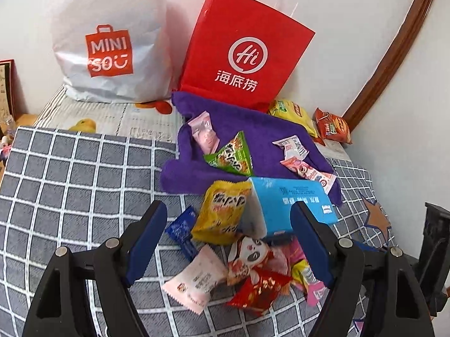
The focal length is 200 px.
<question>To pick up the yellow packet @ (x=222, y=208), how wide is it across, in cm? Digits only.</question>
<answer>5.0</answer>
